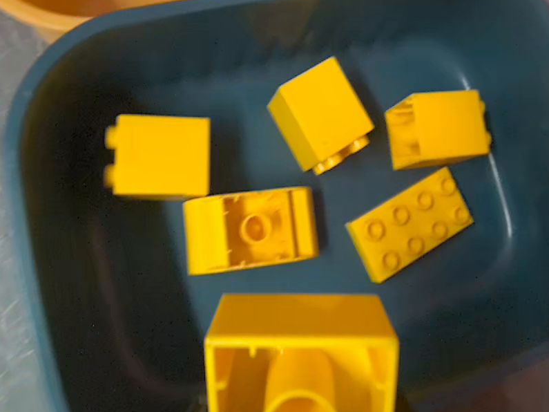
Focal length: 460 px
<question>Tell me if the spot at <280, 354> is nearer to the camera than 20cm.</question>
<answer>Yes.</answer>
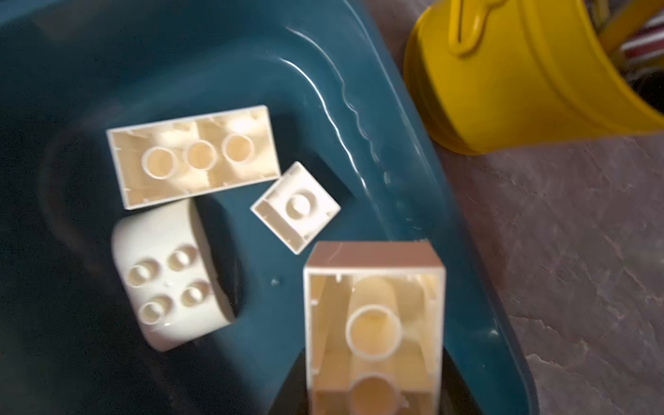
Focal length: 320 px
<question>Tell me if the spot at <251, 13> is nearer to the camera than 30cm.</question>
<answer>Yes.</answer>
